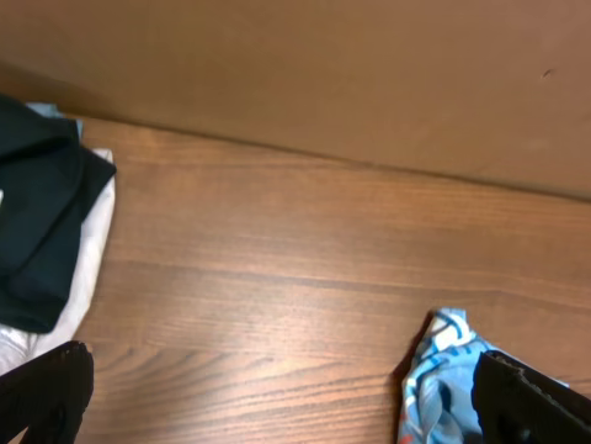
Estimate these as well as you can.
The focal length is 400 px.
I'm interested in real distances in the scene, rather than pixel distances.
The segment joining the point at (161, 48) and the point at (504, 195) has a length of 19.9 inches.
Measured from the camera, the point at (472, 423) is 15.9 inches away.
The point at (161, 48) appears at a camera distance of 13.4 inches.
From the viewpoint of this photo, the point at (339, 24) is 11.7 inches away.
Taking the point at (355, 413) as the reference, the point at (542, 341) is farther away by 3.5 inches.
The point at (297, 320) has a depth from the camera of 18.1 inches.
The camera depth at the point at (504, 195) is 23.4 inches.
